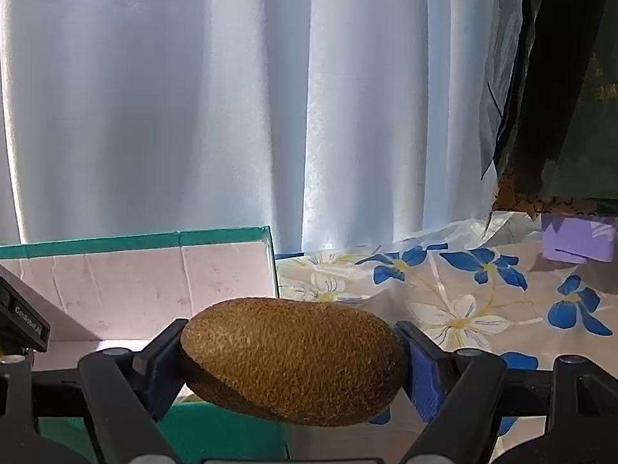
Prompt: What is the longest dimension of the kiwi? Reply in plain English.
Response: Physically, the kiwi is about 56 mm in length.

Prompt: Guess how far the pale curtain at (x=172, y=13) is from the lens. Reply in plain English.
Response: In camera coordinates, the pale curtain has a depth of 455 mm.

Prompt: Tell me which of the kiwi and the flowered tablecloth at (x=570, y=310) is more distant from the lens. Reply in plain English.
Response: Between the kiwi and the flowered tablecloth, the one lying at greater depth is the flowered tablecloth.

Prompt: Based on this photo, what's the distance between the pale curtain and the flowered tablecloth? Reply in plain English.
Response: From the pale curtain to the flowered tablecloth it is 506 mm.

